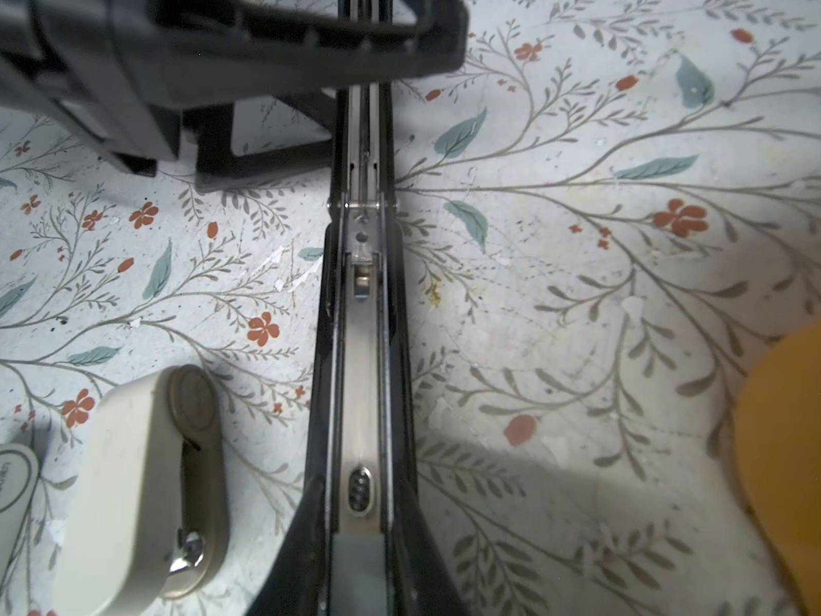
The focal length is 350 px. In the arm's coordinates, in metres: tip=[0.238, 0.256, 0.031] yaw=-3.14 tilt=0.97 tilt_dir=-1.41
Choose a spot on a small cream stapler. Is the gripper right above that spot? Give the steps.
Small cream stapler: at (147, 520)
Going straight down, the gripper lands at: (356, 497)
Gap right in the picture ≈ -0.053 m
Gap up in the picture ≈ -0.005 m
Picture right, in the arm's axes = (cos(yaw), sin(yaw)) = (cos(-3.14), sin(-3.14)) = (-1.000, -0.002)
Picture up, in the arm's axes = (-sin(yaw), cos(yaw)) = (0.002, -1.000)
Move = gap right · picture right + gap up · picture up = -0.053 · (-1.000, -0.002) + (-0.005) · (0.002, -1.000) = (0.053, 0.005) m
Goal = tip + move = (0.238, 0.256) + (0.053, 0.005) = (0.291, 0.261) m
Length of the move = √(0.053² + 0.005²) = 0.053 m
Lined up (within 0.02 m)? 0.053 ≥ 0.02, so no
